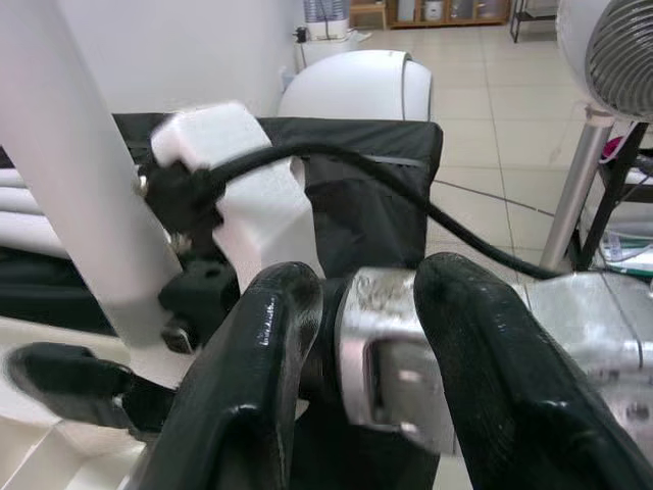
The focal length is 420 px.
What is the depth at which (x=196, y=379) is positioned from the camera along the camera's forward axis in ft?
0.202

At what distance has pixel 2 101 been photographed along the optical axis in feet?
0.419

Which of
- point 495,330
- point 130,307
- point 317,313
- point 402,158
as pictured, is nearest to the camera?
point 495,330

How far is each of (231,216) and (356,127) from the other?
0.385 meters

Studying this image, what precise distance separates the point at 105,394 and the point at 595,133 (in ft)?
2.194

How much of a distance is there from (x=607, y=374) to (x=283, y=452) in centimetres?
9.6

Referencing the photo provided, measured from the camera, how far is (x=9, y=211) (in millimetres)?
326

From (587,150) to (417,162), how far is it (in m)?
0.358

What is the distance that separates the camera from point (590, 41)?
404mm

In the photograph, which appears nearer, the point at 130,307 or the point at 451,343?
the point at 451,343

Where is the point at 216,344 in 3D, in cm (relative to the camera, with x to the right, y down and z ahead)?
(-1.8, 1.6, 6.6)

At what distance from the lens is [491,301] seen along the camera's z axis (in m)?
0.070

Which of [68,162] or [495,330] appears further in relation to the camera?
[68,162]

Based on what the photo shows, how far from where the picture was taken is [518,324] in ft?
0.212

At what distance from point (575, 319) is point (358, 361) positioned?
6.8cm

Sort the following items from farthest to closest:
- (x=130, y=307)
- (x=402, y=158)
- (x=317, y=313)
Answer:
(x=402, y=158) > (x=130, y=307) > (x=317, y=313)

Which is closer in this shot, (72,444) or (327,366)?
(327,366)

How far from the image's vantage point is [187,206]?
5.16 inches

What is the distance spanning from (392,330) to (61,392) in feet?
0.358

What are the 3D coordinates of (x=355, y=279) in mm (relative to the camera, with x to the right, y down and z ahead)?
(9, 13, 152)

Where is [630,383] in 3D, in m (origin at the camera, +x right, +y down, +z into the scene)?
(0.081, 0.038, 0.110)

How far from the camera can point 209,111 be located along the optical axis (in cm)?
14.1

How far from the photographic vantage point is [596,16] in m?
0.391
